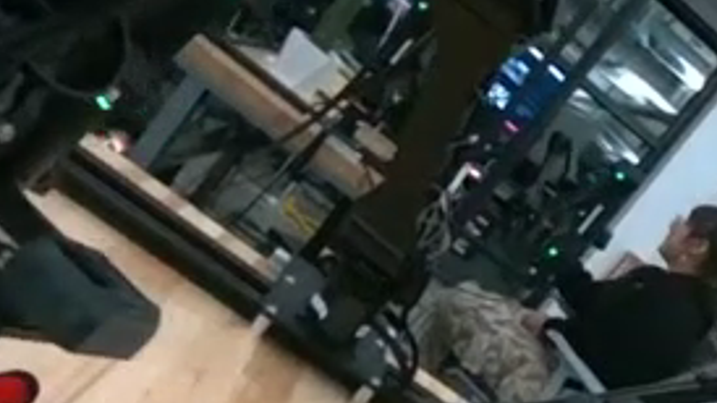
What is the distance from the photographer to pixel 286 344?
730mm

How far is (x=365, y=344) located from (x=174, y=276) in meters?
0.168

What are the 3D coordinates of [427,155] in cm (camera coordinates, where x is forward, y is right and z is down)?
(68.9, 5.7, -3.6)

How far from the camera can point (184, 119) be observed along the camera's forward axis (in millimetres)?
1963

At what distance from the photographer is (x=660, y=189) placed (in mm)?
3592

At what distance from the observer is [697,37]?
11.840 ft

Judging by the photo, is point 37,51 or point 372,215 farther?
point 372,215

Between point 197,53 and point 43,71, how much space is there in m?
1.642

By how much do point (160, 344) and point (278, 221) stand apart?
2.094 metres

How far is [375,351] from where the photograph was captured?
75.5cm

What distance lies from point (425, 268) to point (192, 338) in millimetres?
210

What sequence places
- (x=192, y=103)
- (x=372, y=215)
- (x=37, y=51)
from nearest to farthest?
(x=37, y=51), (x=372, y=215), (x=192, y=103)

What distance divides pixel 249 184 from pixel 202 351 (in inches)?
82.28

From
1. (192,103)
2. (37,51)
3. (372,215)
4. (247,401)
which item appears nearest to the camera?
(37,51)

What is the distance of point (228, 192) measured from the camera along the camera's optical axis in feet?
8.881

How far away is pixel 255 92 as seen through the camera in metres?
1.884

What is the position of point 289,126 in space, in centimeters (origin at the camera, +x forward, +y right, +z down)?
(189.2, -13.7, -15.4)

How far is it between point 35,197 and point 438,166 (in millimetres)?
300

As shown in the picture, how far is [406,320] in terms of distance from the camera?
768 millimetres

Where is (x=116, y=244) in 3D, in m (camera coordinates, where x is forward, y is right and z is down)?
(0.701, -0.181, 0.036)

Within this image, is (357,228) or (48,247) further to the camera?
(357,228)

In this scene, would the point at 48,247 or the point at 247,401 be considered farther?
the point at 247,401

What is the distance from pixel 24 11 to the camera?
0.916 feet
